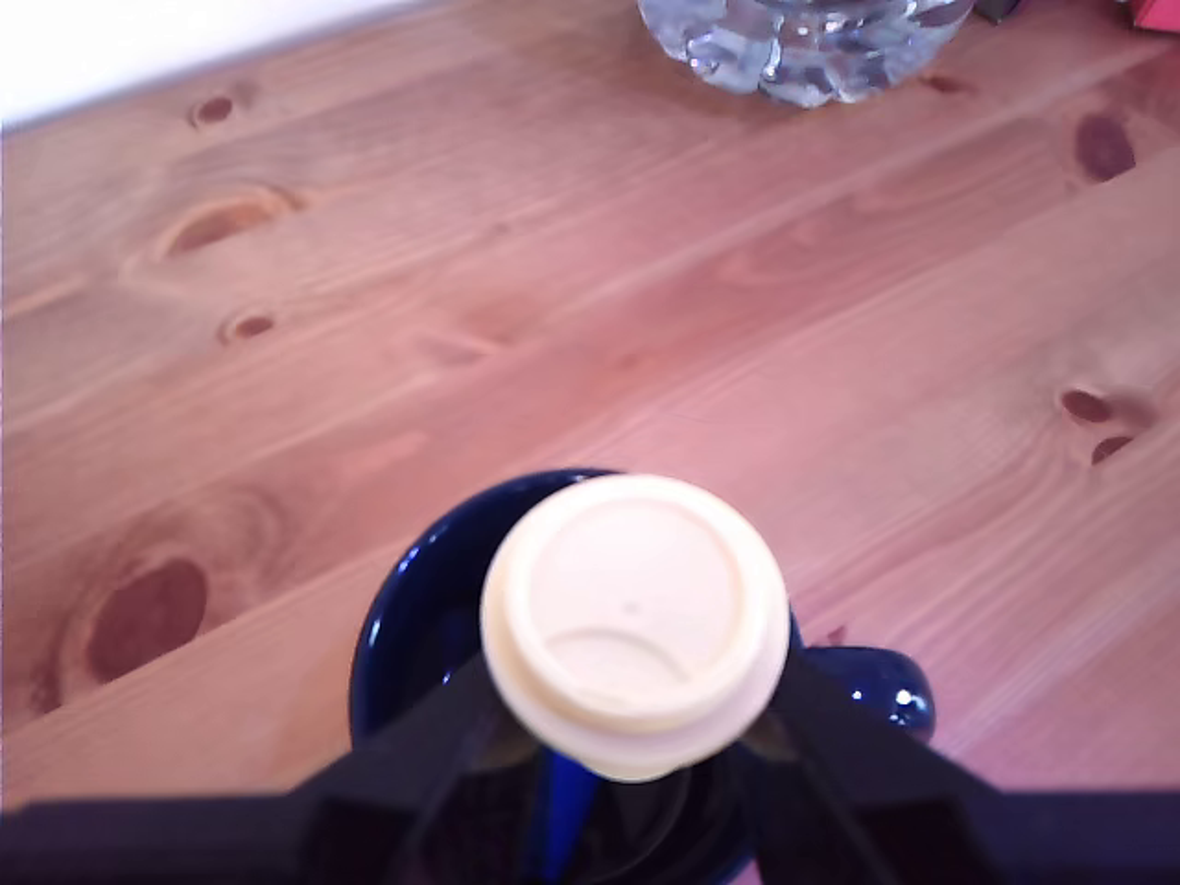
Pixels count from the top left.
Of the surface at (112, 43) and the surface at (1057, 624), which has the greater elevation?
surface at (112, 43)
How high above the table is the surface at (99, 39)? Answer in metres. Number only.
0.024
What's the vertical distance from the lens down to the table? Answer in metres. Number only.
0.243
